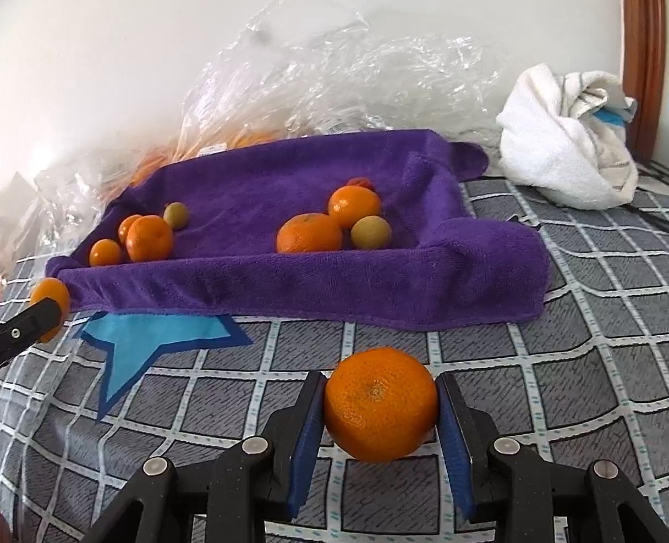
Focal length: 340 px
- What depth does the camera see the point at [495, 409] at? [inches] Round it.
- 5 in, roughly.
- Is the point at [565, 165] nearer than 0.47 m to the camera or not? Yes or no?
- Yes.
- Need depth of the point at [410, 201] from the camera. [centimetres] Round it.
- The camera is 24 cm from the point at [410, 201].
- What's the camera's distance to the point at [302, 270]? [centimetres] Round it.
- 17 cm or so.
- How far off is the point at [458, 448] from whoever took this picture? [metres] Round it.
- I'd say 0.07 m.
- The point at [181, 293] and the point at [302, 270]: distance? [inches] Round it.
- It's about 3 in.
